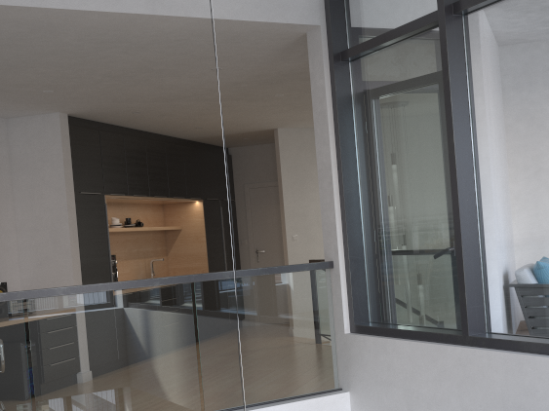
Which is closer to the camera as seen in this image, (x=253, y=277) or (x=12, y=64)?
(x=253, y=277)

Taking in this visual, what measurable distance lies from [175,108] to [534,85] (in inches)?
208

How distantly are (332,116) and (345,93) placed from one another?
177 mm

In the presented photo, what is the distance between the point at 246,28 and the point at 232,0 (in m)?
0.29

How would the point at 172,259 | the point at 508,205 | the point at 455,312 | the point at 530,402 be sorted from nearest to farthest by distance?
the point at 530,402 → the point at 508,205 → the point at 455,312 → the point at 172,259

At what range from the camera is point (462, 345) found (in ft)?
15.6

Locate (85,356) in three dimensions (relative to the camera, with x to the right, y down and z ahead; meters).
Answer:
(-1.11, 0.90, 5.17)

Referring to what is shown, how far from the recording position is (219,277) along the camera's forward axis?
219 inches

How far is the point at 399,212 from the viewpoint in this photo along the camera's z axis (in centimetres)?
549

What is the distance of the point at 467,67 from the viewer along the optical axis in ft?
15.8

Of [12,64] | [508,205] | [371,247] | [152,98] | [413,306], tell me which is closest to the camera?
[508,205]

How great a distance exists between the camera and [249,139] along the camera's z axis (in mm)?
12289

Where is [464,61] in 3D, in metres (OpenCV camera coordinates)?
(1.06, -0.80, 4.82)

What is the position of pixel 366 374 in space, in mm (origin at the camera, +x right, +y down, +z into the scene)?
(602, 1114, 5621)

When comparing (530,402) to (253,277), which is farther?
(253,277)

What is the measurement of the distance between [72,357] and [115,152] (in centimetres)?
494

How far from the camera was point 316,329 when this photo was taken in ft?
19.2

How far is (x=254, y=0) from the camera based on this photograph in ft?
18.7

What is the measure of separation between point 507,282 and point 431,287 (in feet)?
2.29

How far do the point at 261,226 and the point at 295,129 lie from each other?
84.3 inches

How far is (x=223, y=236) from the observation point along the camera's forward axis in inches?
493

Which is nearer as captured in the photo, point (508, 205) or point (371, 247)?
point (508, 205)

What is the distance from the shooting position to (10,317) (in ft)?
16.4
